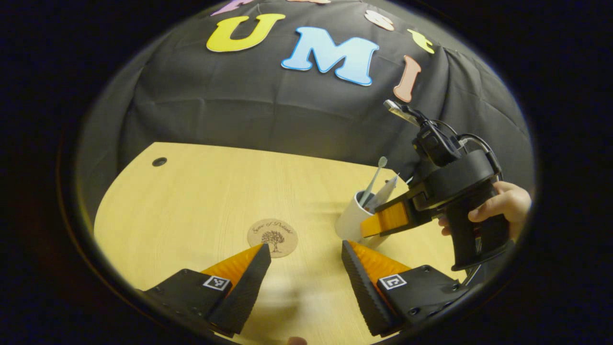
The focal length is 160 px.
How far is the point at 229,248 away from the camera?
0.219 meters

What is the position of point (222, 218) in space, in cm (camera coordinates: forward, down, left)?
(27.2, 9.5, 17.2)

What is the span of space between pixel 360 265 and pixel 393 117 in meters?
0.850

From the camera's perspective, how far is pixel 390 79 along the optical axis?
54.3 centimetres

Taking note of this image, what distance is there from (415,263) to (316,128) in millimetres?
717

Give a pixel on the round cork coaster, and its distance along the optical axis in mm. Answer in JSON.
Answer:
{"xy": [272, 237], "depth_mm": 270}

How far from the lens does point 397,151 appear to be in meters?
0.773

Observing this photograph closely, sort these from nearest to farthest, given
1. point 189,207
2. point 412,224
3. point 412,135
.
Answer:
point 412,224 < point 189,207 < point 412,135

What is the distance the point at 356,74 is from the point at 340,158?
1.698ft

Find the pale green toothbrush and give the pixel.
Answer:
[367,191]

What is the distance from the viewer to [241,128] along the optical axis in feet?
2.039

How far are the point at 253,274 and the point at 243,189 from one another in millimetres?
312

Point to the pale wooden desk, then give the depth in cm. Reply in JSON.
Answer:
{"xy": [201, 191], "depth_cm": 31.3}

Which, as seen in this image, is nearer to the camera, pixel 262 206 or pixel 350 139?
pixel 262 206

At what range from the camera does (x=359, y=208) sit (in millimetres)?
272

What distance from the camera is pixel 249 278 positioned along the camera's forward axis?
79mm

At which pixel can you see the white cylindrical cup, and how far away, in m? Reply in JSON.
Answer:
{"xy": [353, 221], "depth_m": 0.285}

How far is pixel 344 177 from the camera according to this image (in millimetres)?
586

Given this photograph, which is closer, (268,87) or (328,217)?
(328,217)

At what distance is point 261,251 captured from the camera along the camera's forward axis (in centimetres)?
12.5

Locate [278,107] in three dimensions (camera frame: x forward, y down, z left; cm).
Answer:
(60.1, -35.1, 12.1)
